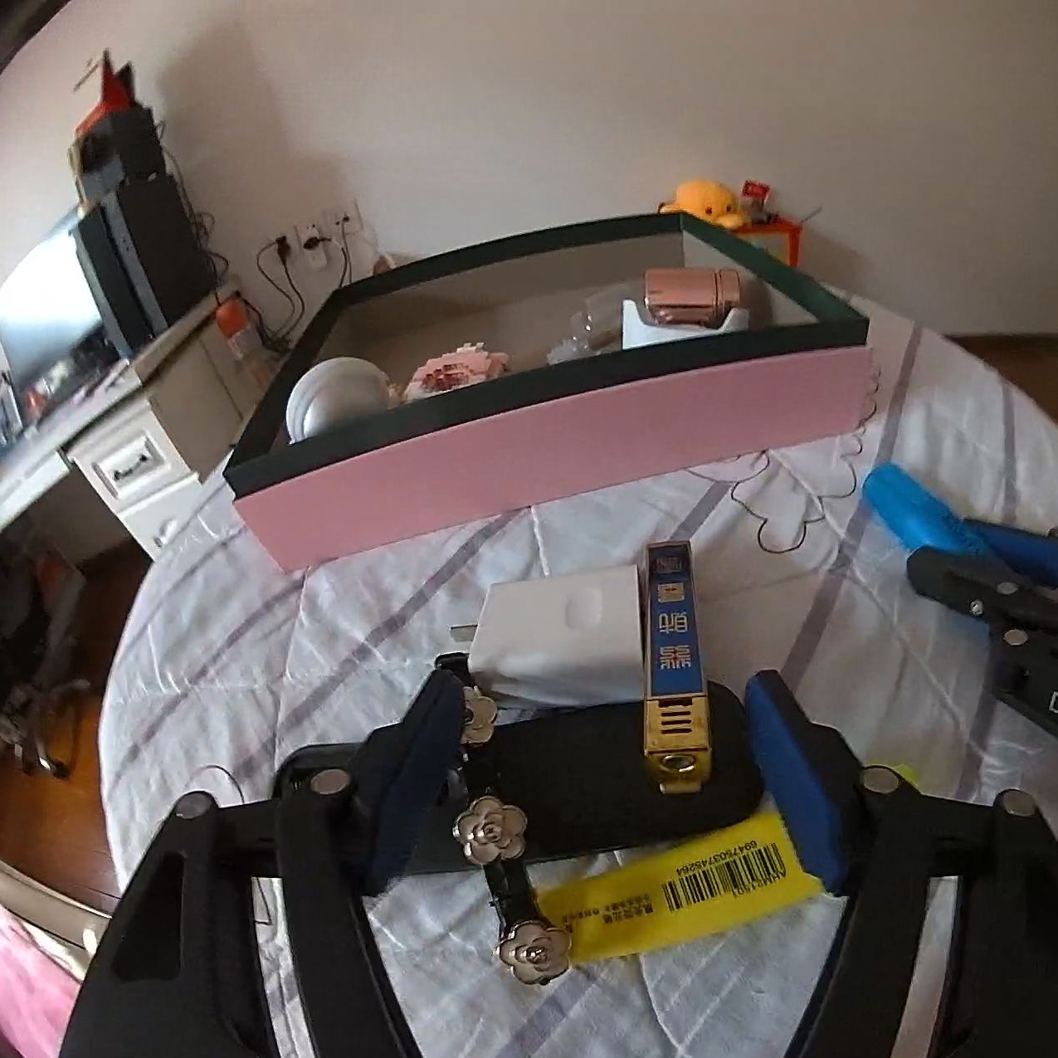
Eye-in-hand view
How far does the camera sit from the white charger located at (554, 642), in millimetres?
137
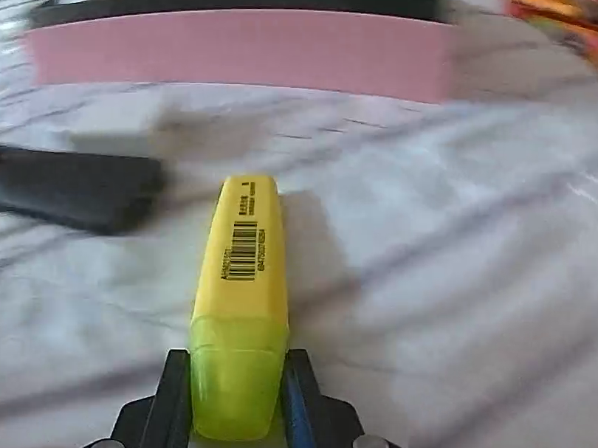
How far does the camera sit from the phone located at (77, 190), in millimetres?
174
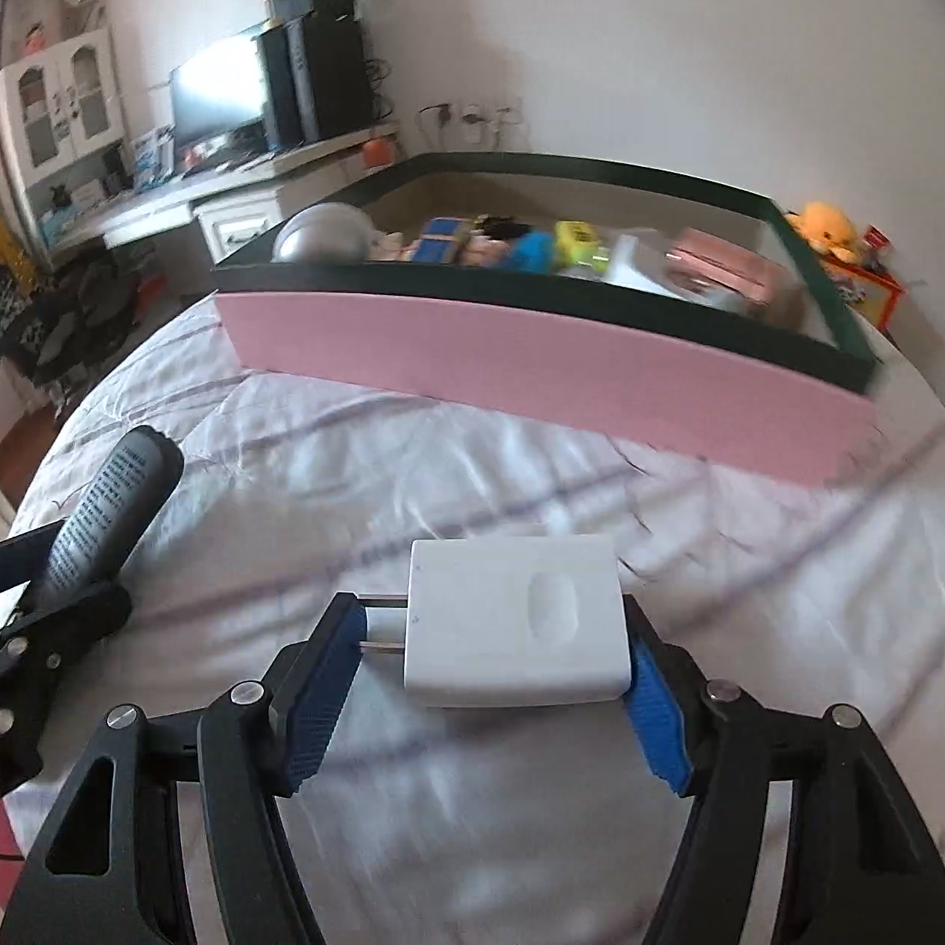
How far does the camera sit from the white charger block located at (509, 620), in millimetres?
93
